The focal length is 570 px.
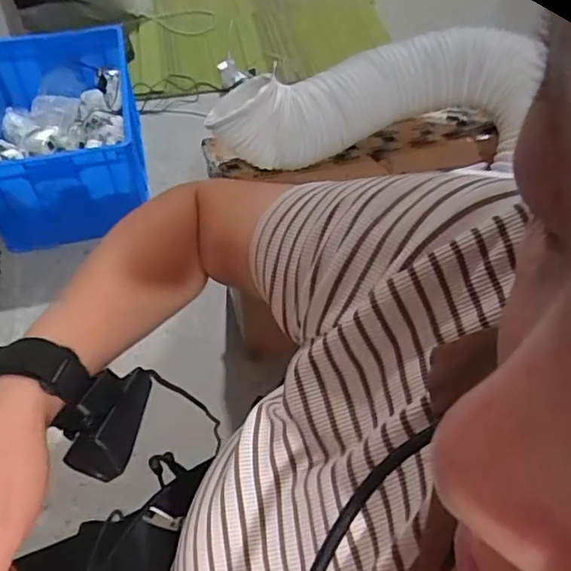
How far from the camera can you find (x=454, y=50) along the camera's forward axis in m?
0.973

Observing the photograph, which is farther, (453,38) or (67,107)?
(67,107)

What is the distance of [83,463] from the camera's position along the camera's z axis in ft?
1.101

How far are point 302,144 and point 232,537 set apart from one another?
792 millimetres

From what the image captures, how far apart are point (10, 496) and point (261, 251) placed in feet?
0.627

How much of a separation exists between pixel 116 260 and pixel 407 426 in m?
0.234

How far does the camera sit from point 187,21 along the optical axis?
2.255 metres

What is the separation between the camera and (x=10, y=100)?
178.7 centimetres

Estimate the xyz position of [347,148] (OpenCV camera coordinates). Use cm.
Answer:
(11.5, -25.3, 106.1)

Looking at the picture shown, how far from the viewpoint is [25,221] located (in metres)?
1.531

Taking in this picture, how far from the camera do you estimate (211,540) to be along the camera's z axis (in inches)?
11.77

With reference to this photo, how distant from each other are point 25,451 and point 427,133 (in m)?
0.993

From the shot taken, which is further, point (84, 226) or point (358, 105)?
point (84, 226)

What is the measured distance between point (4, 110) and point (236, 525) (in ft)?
6.041

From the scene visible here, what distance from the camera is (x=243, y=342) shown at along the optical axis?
4.261ft

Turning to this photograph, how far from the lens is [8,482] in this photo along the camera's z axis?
29.5 centimetres

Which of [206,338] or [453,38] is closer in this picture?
[453,38]

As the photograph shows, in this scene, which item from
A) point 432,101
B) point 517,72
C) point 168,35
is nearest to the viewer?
point 517,72

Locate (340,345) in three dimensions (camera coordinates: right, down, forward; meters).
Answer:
(0.026, 0.029, 0.277)

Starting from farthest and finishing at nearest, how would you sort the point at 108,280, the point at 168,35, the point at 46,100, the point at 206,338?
the point at 168,35 > the point at 46,100 > the point at 206,338 > the point at 108,280

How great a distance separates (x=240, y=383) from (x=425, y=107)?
71.3cm

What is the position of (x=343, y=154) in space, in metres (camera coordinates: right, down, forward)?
(0.109, -0.244, 1.068)

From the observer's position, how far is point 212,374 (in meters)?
1.366
